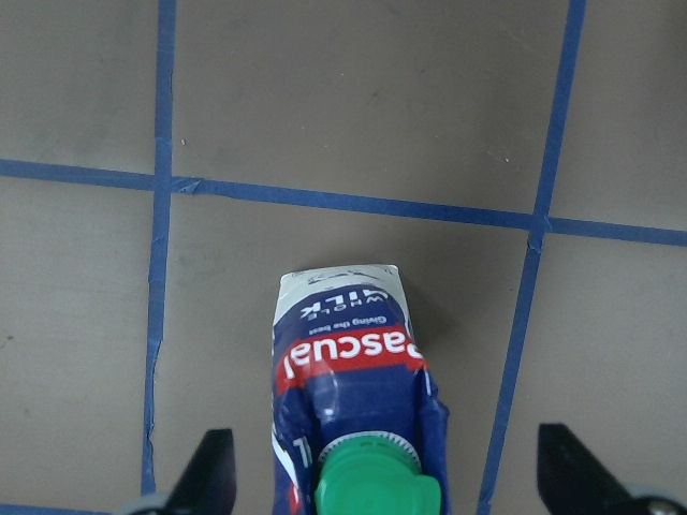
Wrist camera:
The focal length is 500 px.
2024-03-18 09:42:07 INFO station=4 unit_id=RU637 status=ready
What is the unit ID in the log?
RU637

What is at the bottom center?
It is a Pascual whole milk carton with a green cap.

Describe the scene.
A blue, white and red milk carton with a green cap is on a plain grey-brown surface marked with a grid of blue tape. Dark gripper fingers show at the lower left and lower right edges.

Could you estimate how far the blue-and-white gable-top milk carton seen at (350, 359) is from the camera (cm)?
About 15.3 centimeters.

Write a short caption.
A gripper's view of a milk carton on a surface marked with blue tape.

